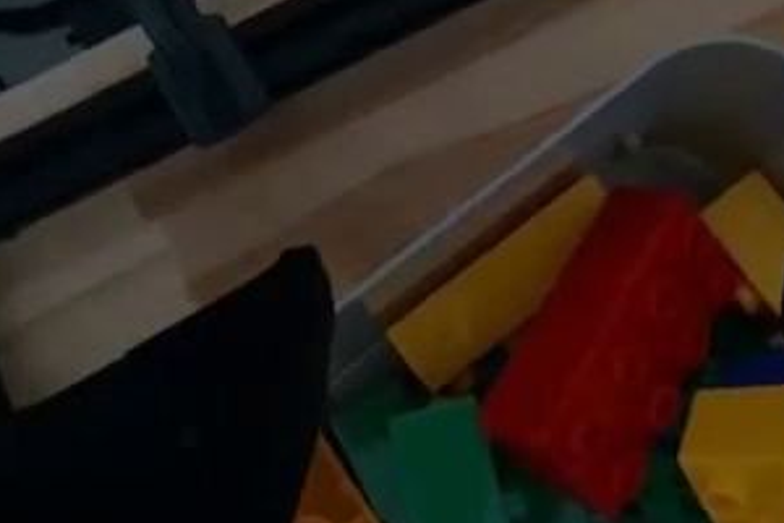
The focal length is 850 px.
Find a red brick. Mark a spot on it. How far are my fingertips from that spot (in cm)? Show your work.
Where the fingertips would meet: at (572, 299), depth ≈ 11.0 cm
Red brick: at (618, 343), depth ≈ 17.3 cm
Forward = object depth - fingertip depth = 17.3 - 11.0 = 6.3 cm
Right of the fingertips ≈ 1.5 cm
Down from the fingertips ≈ 2.0 cm
Total distance = √(forward² + right² + down²) = √(6.3² + 1.5² + 2.0²) = 6.8 cm
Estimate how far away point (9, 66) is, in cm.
113.5
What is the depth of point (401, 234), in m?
0.245
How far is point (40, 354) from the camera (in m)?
0.244
